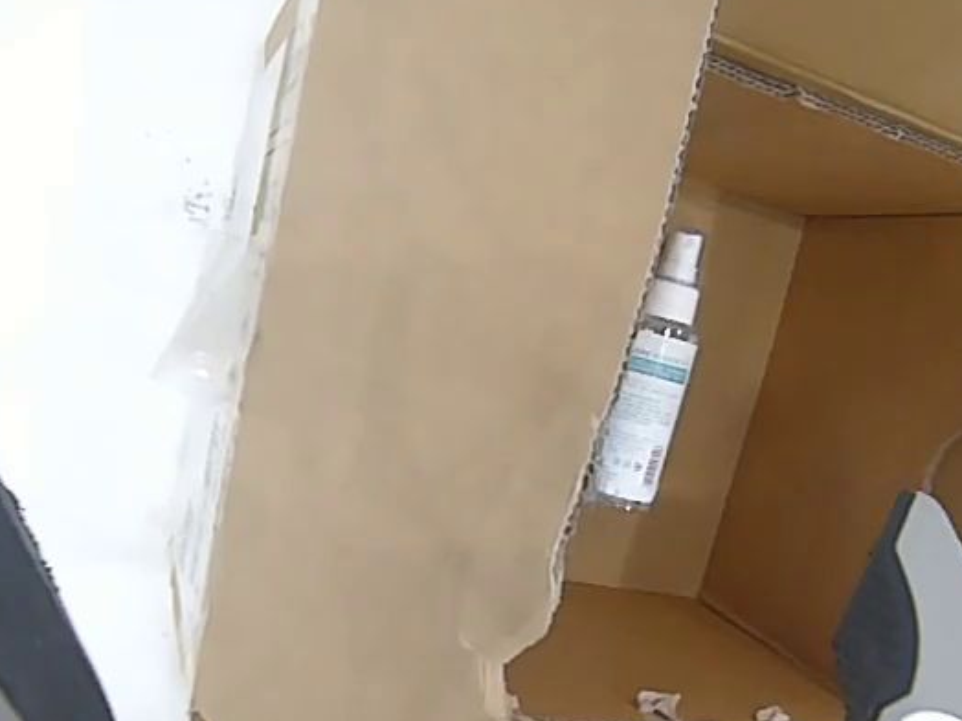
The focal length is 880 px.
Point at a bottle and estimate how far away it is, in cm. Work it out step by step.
Pixel: (636, 439)
Edges: (617, 504), (696, 229)
Apparent span = sqrt((696 - 617)**2 + (504 - 229)**2) = 286 px
Real span ~ 14.1 cm
Distance = focal length * real span / apparent span = 880 * 14.1 / 286 = 43.4 cm
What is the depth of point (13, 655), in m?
0.098
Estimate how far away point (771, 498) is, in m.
0.476
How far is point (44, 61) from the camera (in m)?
0.346
